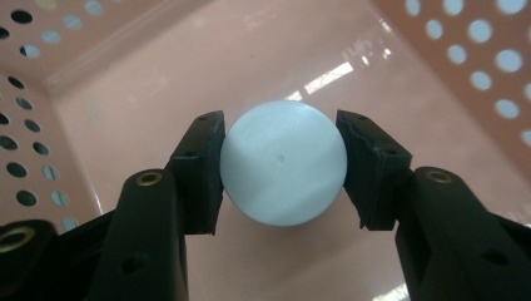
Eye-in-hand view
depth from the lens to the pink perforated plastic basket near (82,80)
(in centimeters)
The camera is 17.1 centimeters from the pink perforated plastic basket near (82,80).
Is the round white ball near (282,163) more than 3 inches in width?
No.
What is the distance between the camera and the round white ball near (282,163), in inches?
The camera is 3.2 inches from the round white ball near (282,163).
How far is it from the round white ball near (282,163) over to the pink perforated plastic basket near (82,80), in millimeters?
Around 158 millimeters, point to point.
